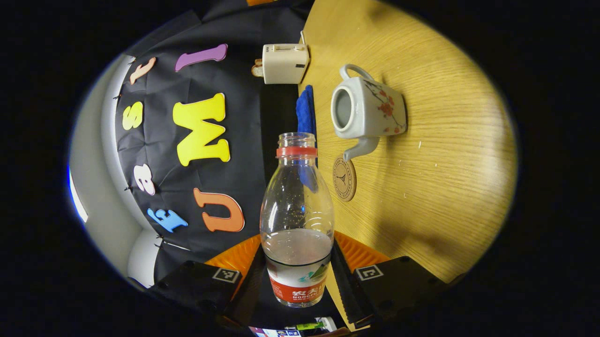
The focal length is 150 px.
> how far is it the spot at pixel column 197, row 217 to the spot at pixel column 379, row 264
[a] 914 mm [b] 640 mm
a
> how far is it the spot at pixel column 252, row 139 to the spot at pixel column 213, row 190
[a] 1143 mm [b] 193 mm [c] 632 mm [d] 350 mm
d
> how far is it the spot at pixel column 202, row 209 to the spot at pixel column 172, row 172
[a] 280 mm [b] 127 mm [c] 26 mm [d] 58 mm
a
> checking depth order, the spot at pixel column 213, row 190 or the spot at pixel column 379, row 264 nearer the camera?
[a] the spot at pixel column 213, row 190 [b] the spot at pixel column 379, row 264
b
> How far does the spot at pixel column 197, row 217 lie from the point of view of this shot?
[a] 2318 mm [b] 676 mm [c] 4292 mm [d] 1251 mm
b
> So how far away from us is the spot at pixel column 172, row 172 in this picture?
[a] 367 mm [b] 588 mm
b
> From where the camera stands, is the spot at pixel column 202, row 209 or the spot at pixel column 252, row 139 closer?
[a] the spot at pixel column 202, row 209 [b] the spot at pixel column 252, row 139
b
